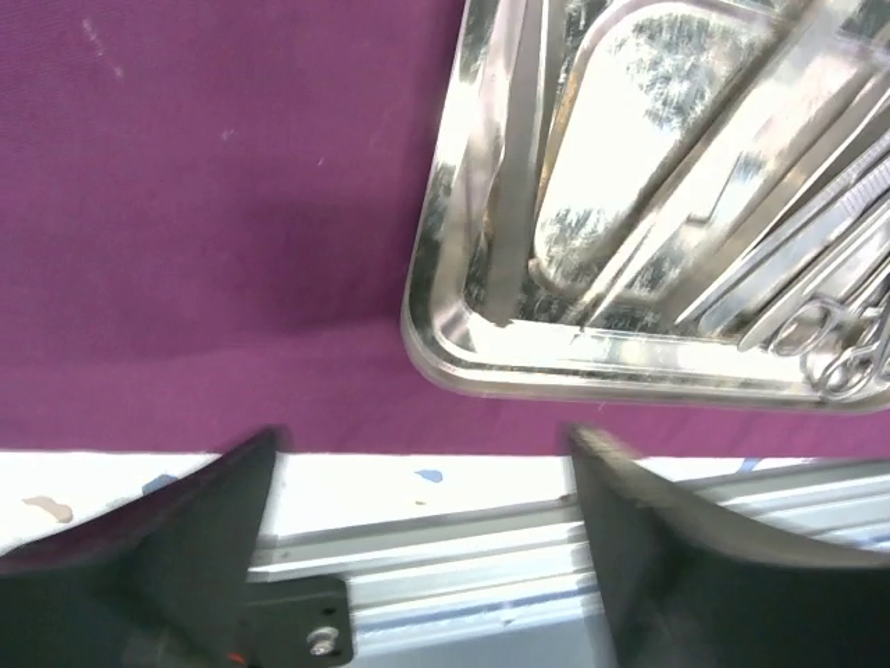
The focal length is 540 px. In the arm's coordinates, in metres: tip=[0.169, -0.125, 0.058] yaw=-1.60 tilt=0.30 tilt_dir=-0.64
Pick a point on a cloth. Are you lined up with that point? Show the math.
Cloth: at (214, 160)
Where the gripper would land: (404, 332)
Offset right in the image ≈ -0.049 m
Offset up in the image ≈ 0.061 m
Image right, in the arm's axes = (cos(yaw), sin(yaw)) = (cos(-1.60), sin(-1.60)) = (-0.029, -1.000)
Image up, in the arm's axes = (-sin(yaw), cos(yaw)) = (1.000, -0.029)
Move = offset right · image right + offset up · image up = -0.049 · (-0.029, -1.000) + 0.061 · (1.000, -0.029) = (0.062, 0.047) m
New position = tip + move = (0.169, -0.125) + (0.062, 0.047) = (0.231, -0.078) m
Distance to move = √(0.062² + 0.047²) = 0.078 m
Lined up (within 0.02 m)? 0.078 ≥ 0.02, so no
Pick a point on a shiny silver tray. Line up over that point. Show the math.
Shiny silver tray: at (545, 163)
Where the gripper would land: (404, 332)
Offset right in the image ≈ 0.044 m
Offset up in the image ≈ 0.055 m
Image right, in the arm's axes = (cos(yaw), sin(yaw)) = (cos(-1.60), sin(-1.60)) = (-0.029, -1.000)
Image up, in the arm's axes = (-sin(yaw), cos(yaw)) = (1.000, -0.029)
Move = offset right · image right + offset up · image up = 0.044 · (-0.029, -1.000) + 0.055 · (1.000, -0.029) = (0.054, -0.046) m
New position = tip + move = (0.169, -0.125) + (0.054, -0.046) = (0.223, -0.171) m
Distance to move = √(0.054² + (-0.046)²) = 0.071 m
Already lined up (within 0.02 m)? 0.071 ≥ 0.02, so no
